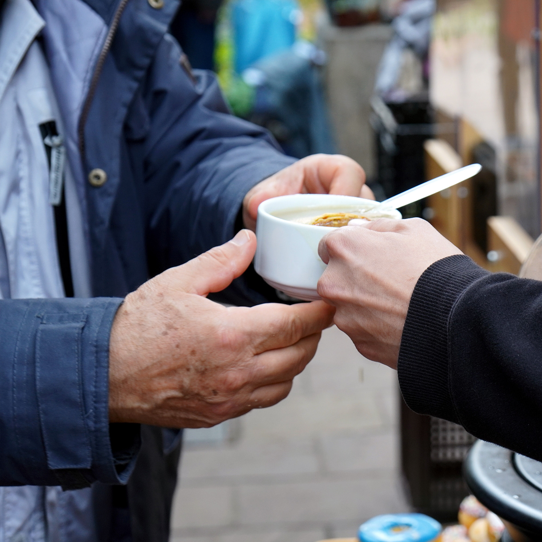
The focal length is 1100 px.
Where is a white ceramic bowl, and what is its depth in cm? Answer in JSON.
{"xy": [297, 240], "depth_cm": 79.9}
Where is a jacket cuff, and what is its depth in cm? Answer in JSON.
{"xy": [66, 395], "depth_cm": 78.1}
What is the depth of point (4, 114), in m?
0.93
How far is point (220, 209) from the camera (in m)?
0.99
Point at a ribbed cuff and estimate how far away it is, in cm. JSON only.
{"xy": [433, 336], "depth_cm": 72.3}
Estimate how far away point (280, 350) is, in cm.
83.1
